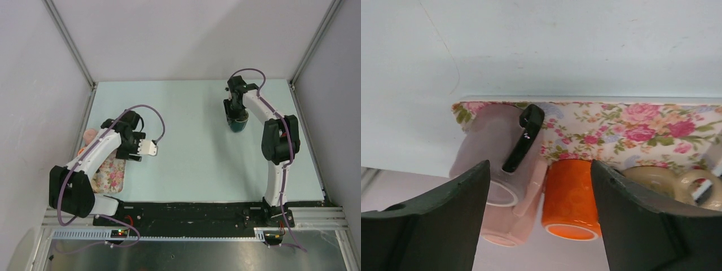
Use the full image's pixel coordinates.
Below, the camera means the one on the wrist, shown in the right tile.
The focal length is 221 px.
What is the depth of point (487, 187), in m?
0.14
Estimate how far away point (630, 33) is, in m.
0.16
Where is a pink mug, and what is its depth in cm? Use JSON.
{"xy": [493, 152], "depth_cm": 20.6}
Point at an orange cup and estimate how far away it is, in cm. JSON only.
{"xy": [571, 197], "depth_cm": 27.4}
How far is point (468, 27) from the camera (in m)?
0.18
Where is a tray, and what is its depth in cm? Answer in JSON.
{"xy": [631, 127], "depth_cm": 23.6}
